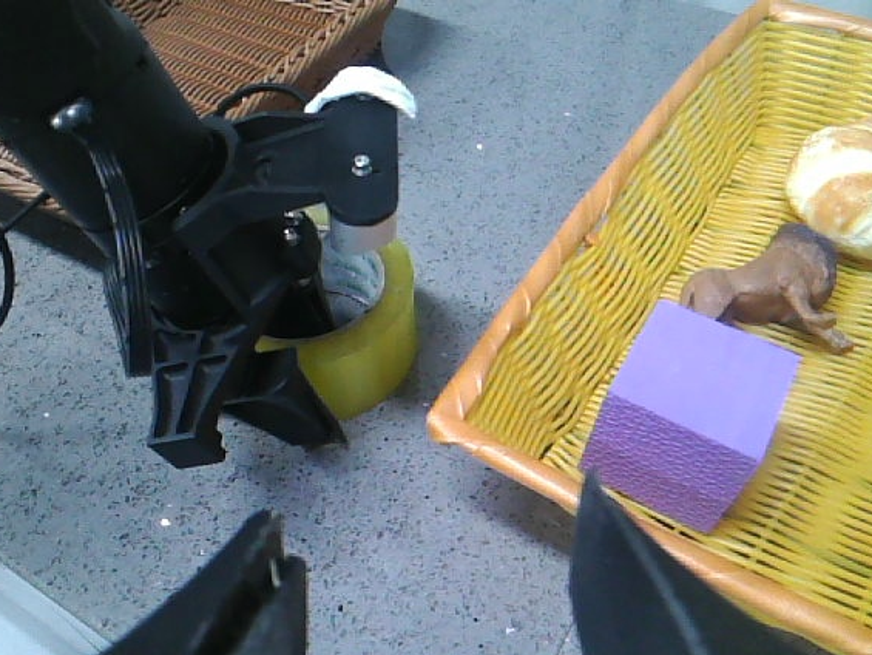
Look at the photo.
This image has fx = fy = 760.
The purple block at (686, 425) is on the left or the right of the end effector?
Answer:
right
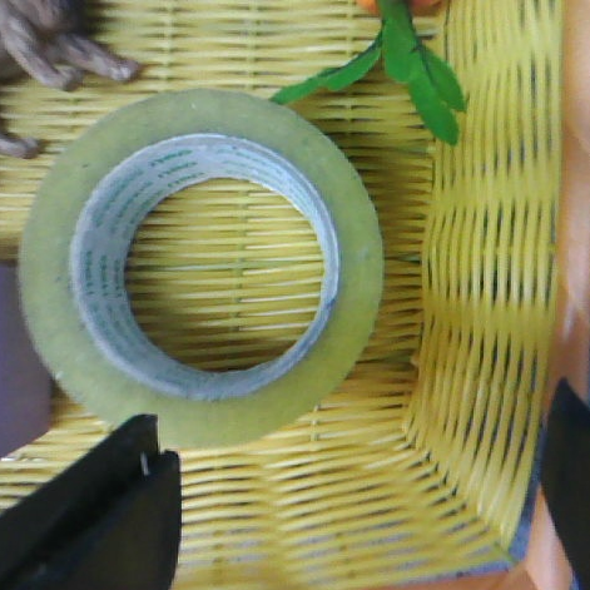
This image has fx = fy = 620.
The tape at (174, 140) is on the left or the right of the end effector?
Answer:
left
